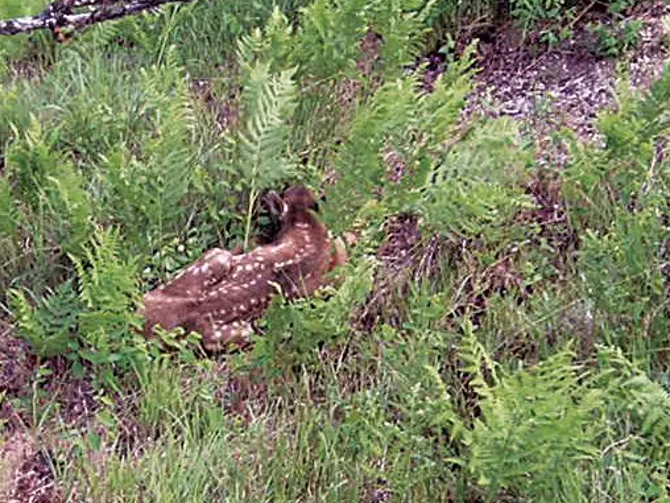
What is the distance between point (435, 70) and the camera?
5.76 m

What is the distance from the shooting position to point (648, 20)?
18.7 feet

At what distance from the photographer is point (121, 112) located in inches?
202

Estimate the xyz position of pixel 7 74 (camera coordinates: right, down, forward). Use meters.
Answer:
(-1.36, -0.73, 5.85)

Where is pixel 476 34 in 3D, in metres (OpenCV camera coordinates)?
(0.56, -0.87, 5.79)

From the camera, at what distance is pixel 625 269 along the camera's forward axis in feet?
12.5

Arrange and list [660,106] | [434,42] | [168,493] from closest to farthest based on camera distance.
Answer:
[168,493], [660,106], [434,42]

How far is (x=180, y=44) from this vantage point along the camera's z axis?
5818 millimetres

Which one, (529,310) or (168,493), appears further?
(529,310)

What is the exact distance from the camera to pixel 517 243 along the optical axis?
419 cm

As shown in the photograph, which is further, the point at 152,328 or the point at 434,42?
the point at 434,42

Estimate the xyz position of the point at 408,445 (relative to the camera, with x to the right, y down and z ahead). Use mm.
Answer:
(169, 454, 3377)

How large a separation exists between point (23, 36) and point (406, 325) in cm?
289

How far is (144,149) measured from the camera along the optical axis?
470 centimetres

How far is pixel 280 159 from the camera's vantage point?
178 inches

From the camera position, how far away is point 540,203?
4.47 m

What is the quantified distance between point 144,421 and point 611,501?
1192mm

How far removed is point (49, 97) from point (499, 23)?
6.00ft

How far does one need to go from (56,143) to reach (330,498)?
221 centimetres

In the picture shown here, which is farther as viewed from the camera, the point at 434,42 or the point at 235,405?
the point at 434,42

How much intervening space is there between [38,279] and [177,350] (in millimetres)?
634

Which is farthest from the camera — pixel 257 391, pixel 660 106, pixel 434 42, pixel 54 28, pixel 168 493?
pixel 434 42

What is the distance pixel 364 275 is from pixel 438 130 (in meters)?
0.94
